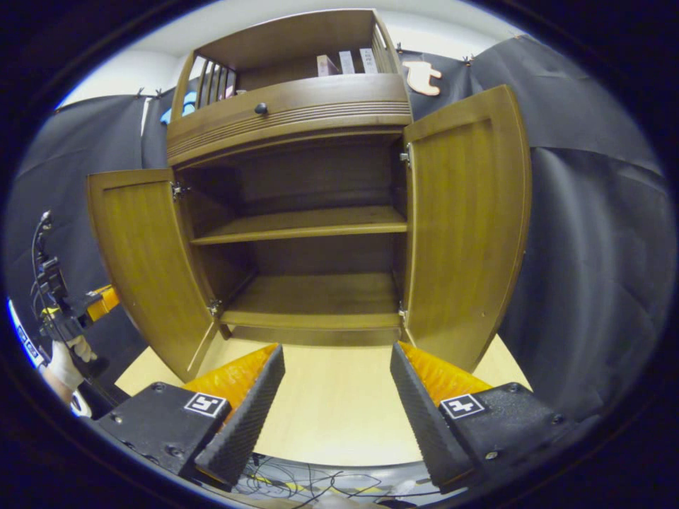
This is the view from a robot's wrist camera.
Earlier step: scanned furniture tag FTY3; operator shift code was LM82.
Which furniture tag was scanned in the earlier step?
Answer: FTY3
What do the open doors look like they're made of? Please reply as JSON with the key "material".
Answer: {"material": "wood"}
When you look at this photo, can you tell me which of the two, the wooden shoe cabinet at (290, 109) or the surface at (423, 143), is positioned farther away from the camera that took it?
Answer: the wooden shoe cabinet at (290, 109)
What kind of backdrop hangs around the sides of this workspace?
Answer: Black fabric curtains
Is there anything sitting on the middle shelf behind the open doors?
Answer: No, it's empty.
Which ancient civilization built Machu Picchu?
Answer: The Inca
